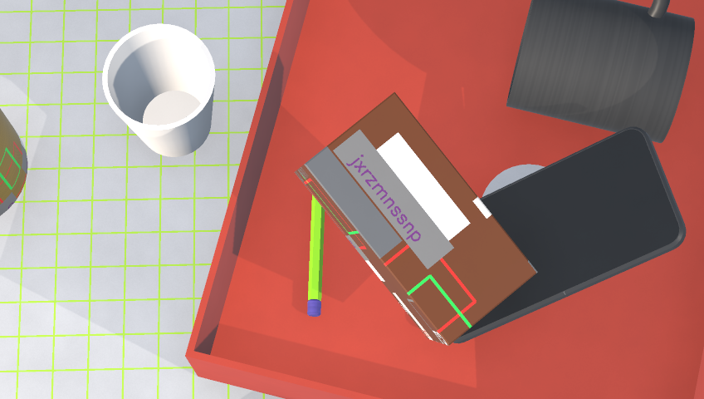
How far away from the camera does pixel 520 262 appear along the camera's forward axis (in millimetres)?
823

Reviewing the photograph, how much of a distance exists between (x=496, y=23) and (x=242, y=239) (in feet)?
0.716

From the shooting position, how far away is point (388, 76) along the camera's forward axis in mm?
971

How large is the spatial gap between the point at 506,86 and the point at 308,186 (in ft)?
0.556

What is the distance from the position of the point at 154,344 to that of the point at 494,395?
211mm

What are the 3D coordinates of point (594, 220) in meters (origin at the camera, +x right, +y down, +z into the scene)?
(0.141, 0.012, 0.879)

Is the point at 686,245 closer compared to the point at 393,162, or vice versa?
the point at 393,162

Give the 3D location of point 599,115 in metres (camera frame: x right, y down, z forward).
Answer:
(0.150, -0.051, 0.910)

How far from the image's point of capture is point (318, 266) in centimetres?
93.0

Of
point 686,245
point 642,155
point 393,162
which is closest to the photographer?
point 393,162

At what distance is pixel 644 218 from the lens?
34.00 inches

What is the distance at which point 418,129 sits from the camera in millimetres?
820

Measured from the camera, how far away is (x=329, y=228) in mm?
944

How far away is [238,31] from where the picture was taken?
98.3 cm

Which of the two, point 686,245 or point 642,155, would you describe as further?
point 686,245

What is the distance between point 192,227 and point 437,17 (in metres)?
0.210

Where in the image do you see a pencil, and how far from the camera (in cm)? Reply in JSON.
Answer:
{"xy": [315, 259], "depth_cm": 93.1}

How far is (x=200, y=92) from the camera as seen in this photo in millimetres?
950

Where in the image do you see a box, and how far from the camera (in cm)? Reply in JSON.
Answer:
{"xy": [416, 221], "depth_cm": 81.8}
